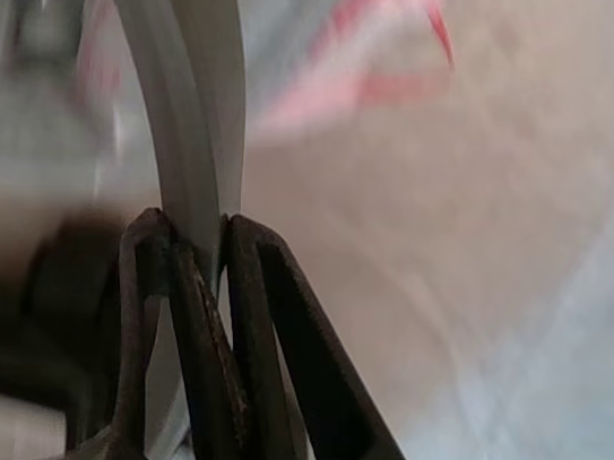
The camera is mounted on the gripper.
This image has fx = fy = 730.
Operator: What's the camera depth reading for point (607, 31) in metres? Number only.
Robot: 0.552
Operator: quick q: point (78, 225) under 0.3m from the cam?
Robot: no
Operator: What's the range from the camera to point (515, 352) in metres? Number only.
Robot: 0.705
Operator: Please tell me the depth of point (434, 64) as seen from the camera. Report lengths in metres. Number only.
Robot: 0.565
